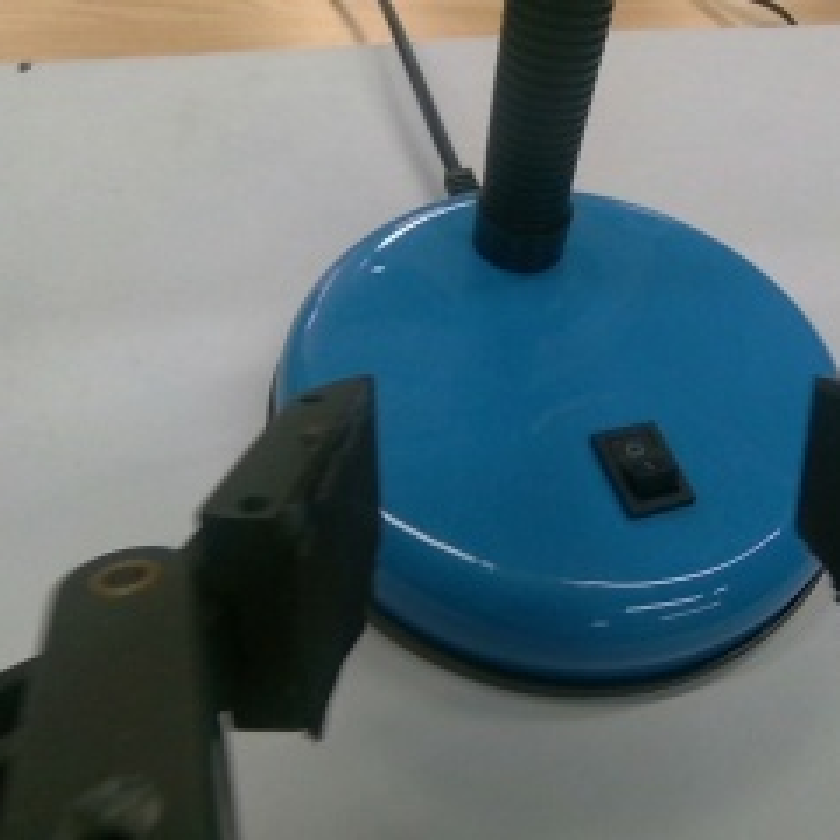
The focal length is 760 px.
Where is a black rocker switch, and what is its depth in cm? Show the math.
Location: (642, 463)
Opposite edges: (620, 430), (664, 509)
Span in pixels = sqrt((664 - 620)^2 + (509 - 430)^2) = 90 px
Physical span: about 1.9 cm
Depth = focal length * physical span / span in pixels = 760 * 1.9 / 90 = 16.0 cm
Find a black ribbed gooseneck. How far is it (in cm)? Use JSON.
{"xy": [554, 40], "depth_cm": 15.3}
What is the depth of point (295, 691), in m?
0.072
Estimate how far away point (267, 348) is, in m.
0.199
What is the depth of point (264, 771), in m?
0.137
